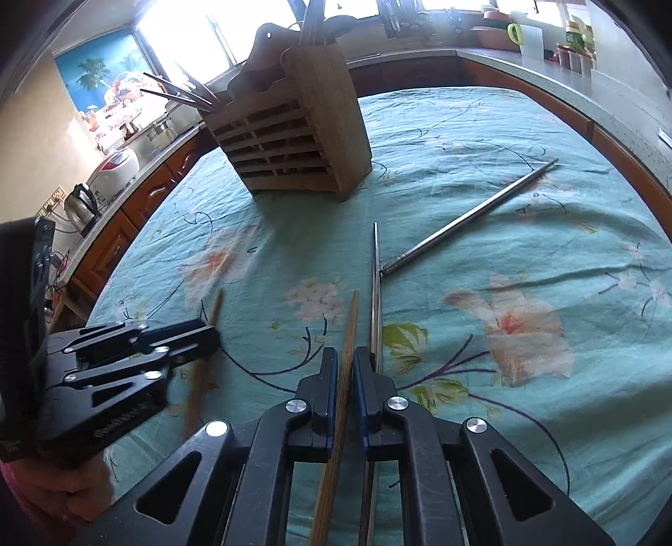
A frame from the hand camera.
Could you work out the distance between the spot at pixel (303, 297) and the spot at pixel (425, 265)? [cm]

7.8

How far is the spot at pixel (303, 297) from me, looking through this camera? [cm]

16.4

So how far away from us is the spot at pixel (296, 85) in this picture? [cm]

13.6

Could you check if the spot at pixel (225, 100) is closer to the camera than 10cm? (yes/no)

no

Check whether the spot at pixel (332, 245) lies at a greater depth than the spot at pixel (425, 265). (yes/no)

yes

Is the camera more than 24cm away from the spot at pixel (413, 248)? (yes/no)

no

